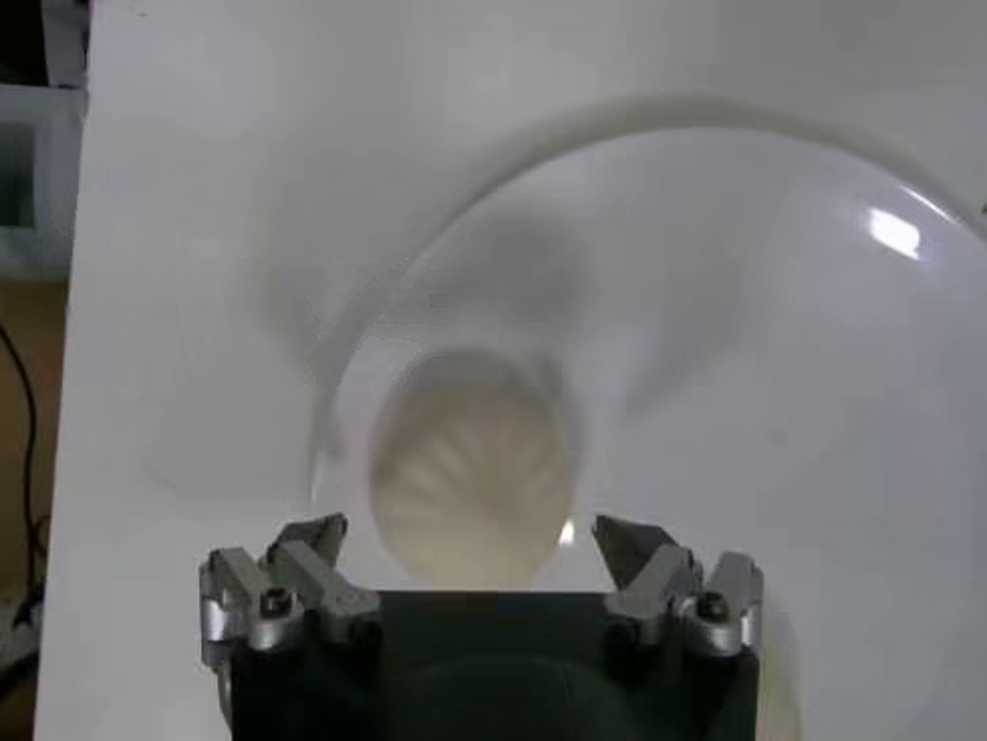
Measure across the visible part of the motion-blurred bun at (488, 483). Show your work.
Actual span ≈ 8.5 cm
Edges: (371, 483), (571, 483)
Span in pixels = 571 − 371 = 200 px
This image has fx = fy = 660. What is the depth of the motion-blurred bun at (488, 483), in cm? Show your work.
Distance = focal length × actual span ÷ span in pixels = 660 × 8.5 ÷ 200 = 28.1 cm
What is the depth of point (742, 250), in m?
0.276
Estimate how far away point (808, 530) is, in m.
0.282
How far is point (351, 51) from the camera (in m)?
0.282
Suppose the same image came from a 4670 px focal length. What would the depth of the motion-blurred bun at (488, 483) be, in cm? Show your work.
Distance = focal length × actual span ÷ span in pixels = 4670 × 8.5 ÷ 200 = 198.5 cm
